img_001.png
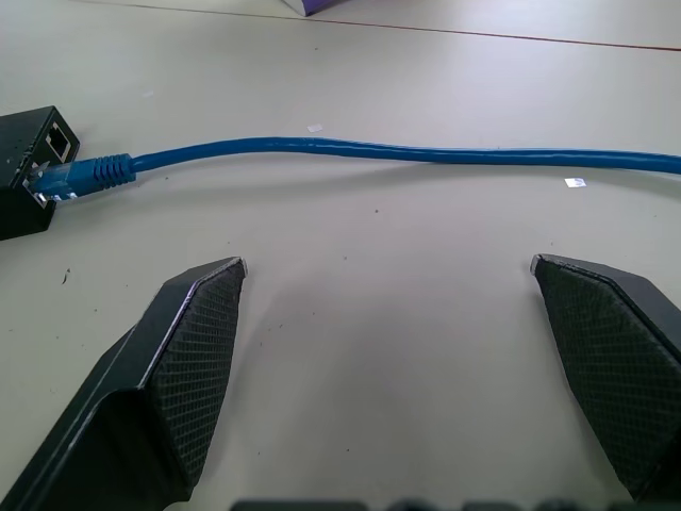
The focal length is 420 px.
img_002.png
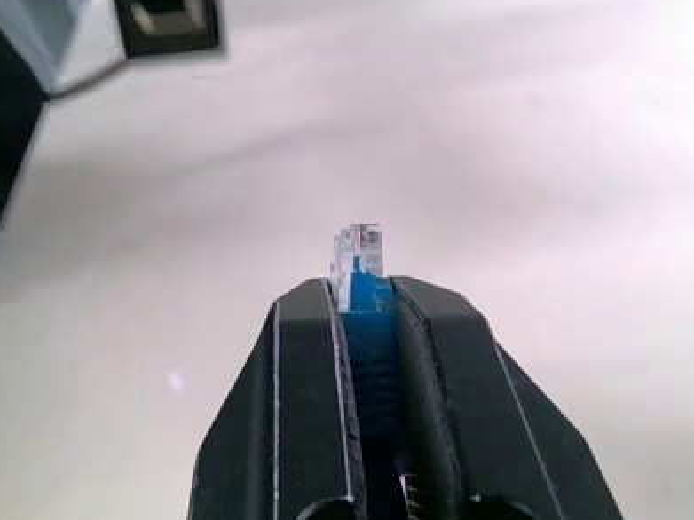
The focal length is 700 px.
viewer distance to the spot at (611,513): 6.2 centimetres
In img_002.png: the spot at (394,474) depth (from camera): 7.3 centimetres
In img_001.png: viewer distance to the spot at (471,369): 9.2 centimetres
